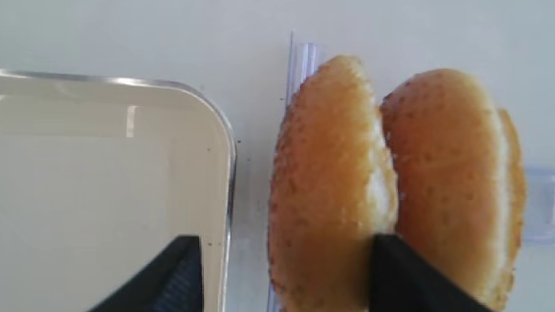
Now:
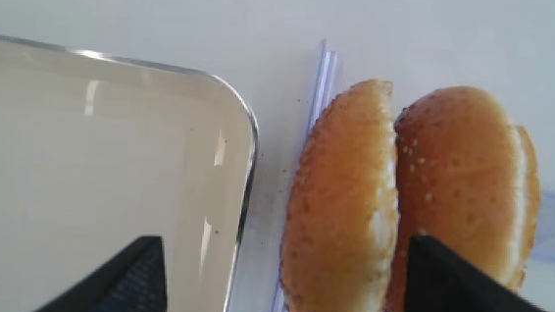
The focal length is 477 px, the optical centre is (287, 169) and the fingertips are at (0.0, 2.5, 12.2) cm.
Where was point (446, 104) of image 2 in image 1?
[420, 91]
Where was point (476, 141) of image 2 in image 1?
[449, 131]
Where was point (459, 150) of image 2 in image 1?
[432, 143]
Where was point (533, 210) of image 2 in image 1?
[518, 204]
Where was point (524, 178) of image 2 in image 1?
[505, 169]
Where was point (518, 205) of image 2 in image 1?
[499, 201]
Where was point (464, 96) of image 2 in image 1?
[439, 81]
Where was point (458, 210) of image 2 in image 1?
[432, 210]
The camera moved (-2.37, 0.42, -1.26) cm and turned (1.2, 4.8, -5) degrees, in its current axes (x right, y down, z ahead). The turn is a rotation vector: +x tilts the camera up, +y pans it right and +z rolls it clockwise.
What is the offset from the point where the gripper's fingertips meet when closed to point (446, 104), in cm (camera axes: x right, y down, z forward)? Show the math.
Same point in image 1: (420, 91)
Lens distortion: small
Corrected for the turn = (420, 91) rotated by (-1.2, -4.8, 5) degrees = (383, 113)
Parallax in x = 383 − 446 = -63 px
Pixels from centre = 383 − 287 = 96 px
Depth = (focal length × move right − pixels from centre × move ahead) ÷ parallax = (477 × (-2.37) − 96 × (-1.26)) ÷ (-63) = (-1130.49 − (-120.96)) ÷ (-63) = -1009.53 ÷ (-63) = 16.0 cm
Right of the camera = (x − centre x) × depth ÷ focal length = (446 − 287) × 16.0 ÷ 477 = 5.3 cm
Down from the camera = (y − centre y) × depth ÷ focal length = (104 − 169) × 16.0 ÷ 477 = -2.2 cm
From the fingertips = (right, down, depth) − fingertips = (5.3, -2.2, 16.0) − (0.0, 2.5, 12.2) = (5.3, -4.7, 3.8) cm
Would closing now pinch that exact spot? no
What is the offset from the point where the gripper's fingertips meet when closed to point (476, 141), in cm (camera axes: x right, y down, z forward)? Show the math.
Same point in image 1: (449, 131)
Lens distortion: small
Corrected for the turn = (449, 131) rotated by (-1.2, -4.8, 5) degrees = (408, 154)
Parallax in x = 408 − 476 = -68 px
Pixels from centre = 408 − 287 = 121 px
Depth = (focal length × move right − pixels from centre × move ahead) ÷ parallax = (477 × (-2.37) − 121 × (-1.26)) ÷ (-68) = (-1130.49 − (-152.46)) ÷ (-68) = -978.03 ÷ (-68) = 14.4 cm
Right of the camera = (x − centre x) × depth ÷ focal length = (476 − 287) × 14.4 ÷ 477 = 5.7 cm
Down from the camera = (y − centre y) × depth ÷ focal length = (141 − 169) × 14.4 ÷ 477 = -0.8 cm
From the fingertips = (right, down, depth) − fingertips = (5.7, -0.8, 14.4) − (0.0, 2.5, 12.2) = (5.7, -3.3, 2.2) cm
Would closing now pinch that exact spot? no
